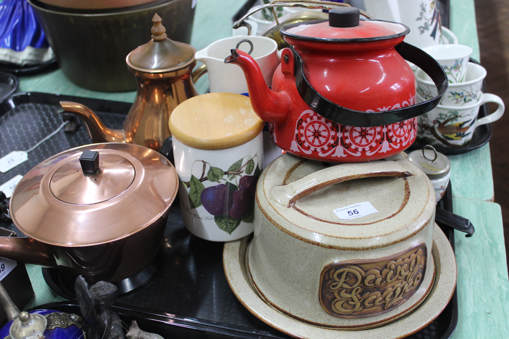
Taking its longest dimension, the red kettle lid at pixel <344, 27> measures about 135 mm.
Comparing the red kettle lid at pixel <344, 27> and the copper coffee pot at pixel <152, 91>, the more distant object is the copper coffee pot.
